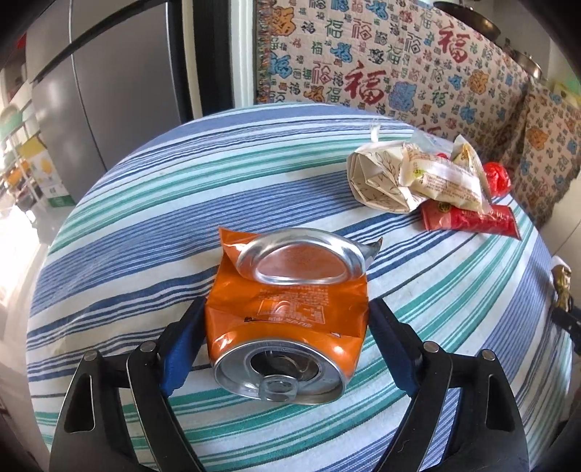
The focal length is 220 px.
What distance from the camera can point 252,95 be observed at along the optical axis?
485 millimetres

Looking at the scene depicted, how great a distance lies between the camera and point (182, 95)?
448mm

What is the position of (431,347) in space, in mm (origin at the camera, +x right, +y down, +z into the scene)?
(54, 40, 64)

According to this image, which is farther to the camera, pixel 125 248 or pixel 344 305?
pixel 125 248

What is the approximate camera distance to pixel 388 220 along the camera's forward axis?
0.166 metres

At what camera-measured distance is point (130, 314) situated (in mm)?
104

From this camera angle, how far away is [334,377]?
74 millimetres

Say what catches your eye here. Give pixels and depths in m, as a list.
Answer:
- cream wrapper (446, 178): 0.130 m
- beige paper bag (377, 182): 0.150 m
- crushed orange can (287, 312): 0.085 m
- striped round table (146, 203): 0.163 m

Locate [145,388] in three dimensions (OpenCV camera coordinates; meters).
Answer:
(-0.043, 0.045, 0.046)

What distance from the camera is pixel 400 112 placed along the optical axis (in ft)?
1.654

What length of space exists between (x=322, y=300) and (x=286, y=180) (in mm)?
124

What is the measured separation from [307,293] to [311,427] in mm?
67

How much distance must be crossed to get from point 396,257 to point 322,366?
0.334 feet

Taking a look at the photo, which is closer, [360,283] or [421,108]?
[360,283]

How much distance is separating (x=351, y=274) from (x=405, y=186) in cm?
8.5

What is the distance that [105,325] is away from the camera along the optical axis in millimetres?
96

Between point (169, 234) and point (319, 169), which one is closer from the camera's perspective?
point (169, 234)

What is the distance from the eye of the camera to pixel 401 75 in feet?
1.366
